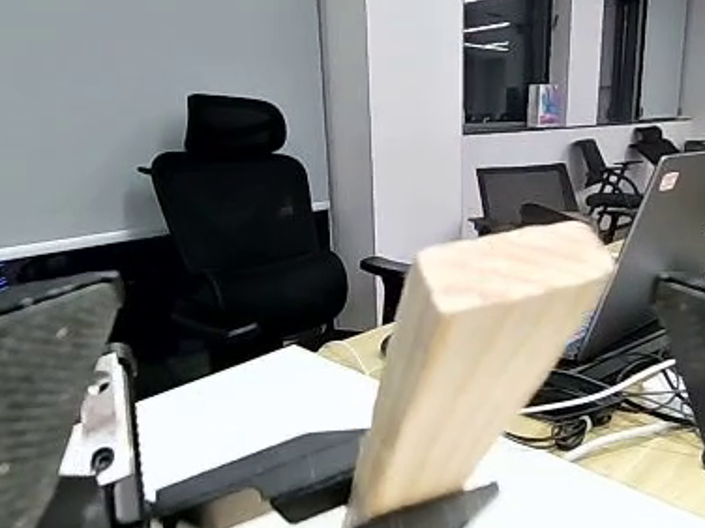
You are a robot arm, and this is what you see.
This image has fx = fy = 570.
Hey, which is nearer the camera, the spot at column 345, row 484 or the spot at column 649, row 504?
spot at column 345, row 484

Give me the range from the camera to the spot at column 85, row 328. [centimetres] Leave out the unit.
8.1

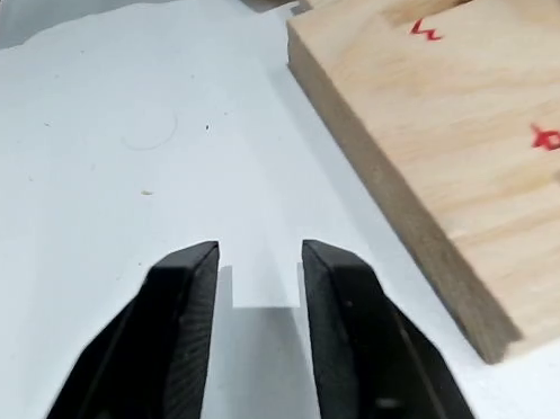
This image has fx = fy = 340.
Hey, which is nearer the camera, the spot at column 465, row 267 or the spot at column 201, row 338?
spot at column 201, row 338

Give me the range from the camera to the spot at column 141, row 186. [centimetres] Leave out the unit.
15.4

